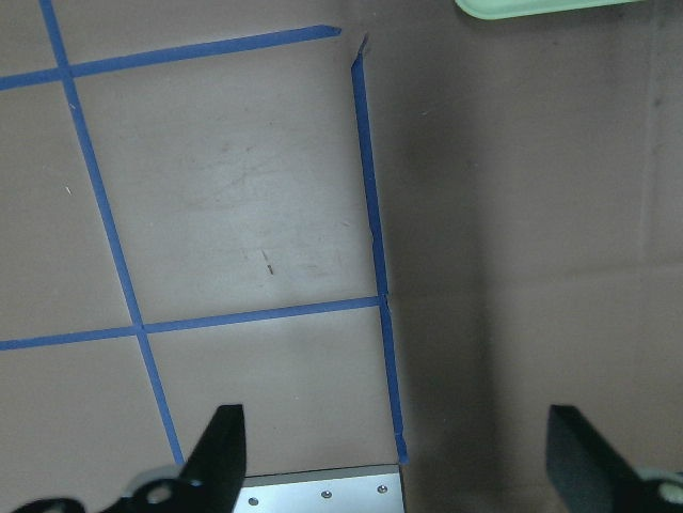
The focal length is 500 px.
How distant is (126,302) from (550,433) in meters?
0.44

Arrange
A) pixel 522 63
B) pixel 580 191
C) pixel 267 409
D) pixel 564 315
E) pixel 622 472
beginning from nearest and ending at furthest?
pixel 622 472 → pixel 522 63 → pixel 580 191 → pixel 564 315 → pixel 267 409

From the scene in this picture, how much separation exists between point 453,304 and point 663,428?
10.67 inches

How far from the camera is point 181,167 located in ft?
1.42

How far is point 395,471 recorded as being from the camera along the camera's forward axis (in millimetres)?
526

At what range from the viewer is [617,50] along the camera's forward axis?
0.40m

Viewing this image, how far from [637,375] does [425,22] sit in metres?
0.40

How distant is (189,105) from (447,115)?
216 millimetres

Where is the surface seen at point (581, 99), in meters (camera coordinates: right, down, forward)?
(0.191, -0.130, 0.413)

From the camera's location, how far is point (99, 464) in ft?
1.78

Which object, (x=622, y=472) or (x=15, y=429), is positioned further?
(x=15, y=429)

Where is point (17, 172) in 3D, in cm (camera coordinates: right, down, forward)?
(-29.1, -7.3, 43.5)

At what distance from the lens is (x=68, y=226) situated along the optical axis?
17.77 inches

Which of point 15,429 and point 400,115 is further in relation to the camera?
point 15,429

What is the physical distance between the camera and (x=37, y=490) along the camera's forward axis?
556 mm

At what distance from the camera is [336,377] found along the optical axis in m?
0.50

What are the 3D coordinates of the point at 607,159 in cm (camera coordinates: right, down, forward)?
(22.2, -8.3, 42.9)

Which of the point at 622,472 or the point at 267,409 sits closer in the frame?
the point at 622,472

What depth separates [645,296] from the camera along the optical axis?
1.550 ft

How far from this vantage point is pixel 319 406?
0.51 metres

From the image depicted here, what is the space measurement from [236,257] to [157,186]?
92 mm

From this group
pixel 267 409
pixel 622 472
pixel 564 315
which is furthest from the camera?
pixel 267 409

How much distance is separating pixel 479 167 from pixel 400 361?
202mm
